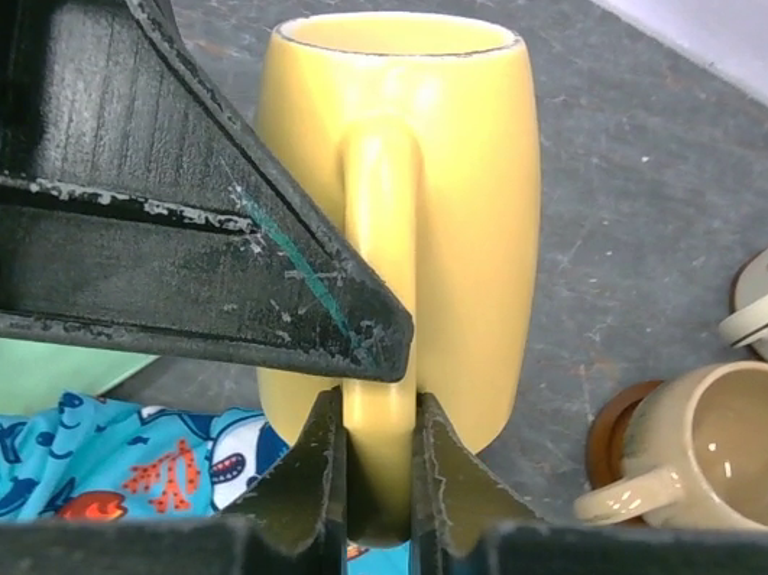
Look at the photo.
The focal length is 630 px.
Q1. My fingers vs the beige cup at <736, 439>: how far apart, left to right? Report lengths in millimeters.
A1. 197 right

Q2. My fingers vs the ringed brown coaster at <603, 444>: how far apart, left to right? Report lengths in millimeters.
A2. 132 right

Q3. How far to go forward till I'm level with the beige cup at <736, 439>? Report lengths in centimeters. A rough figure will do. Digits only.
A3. 9

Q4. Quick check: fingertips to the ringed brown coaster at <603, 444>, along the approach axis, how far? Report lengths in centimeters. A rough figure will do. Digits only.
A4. 11

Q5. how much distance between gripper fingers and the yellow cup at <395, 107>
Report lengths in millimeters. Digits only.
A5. 67

